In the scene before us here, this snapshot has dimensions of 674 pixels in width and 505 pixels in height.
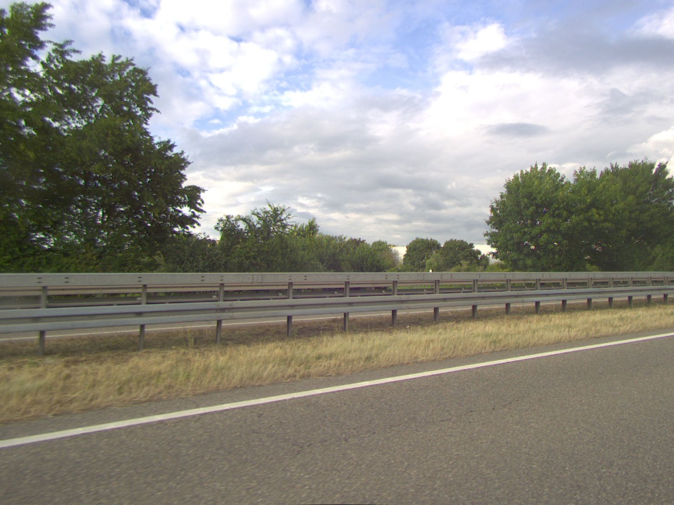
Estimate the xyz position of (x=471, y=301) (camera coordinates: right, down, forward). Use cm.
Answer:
(354, 125, 1089)

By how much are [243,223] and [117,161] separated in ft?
21.0

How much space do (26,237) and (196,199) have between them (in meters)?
6.55

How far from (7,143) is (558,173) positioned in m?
37.9

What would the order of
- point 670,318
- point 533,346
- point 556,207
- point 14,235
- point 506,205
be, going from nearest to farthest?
point 533,346, point 670,318, point 14,235, point 556,207, point 506,205

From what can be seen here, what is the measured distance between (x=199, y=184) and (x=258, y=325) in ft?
39.3

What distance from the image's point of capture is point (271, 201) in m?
21.1

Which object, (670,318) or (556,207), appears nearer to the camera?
(670,318)

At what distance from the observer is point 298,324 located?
9002mm

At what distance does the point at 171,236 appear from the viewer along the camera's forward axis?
1871 cm

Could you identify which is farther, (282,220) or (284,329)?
(282,220)

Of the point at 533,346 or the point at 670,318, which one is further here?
the point at 670,318

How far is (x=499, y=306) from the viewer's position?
499 inches

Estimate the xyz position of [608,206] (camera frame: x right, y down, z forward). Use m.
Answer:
(20.26, -3.30, 30.66)

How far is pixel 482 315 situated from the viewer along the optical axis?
1083 centimetres

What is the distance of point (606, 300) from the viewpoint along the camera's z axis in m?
14.2

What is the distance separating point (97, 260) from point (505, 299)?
15.6 m

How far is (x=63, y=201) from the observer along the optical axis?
17024 millimetres

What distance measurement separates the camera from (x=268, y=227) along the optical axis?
21.6 meters

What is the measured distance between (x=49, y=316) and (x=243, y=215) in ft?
49.1

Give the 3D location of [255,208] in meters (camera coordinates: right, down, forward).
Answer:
(-4.21, -2.20, 21.45)

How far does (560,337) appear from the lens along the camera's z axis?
758 centimetres

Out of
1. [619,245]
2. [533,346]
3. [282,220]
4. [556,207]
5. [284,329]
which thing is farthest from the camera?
[619,245]
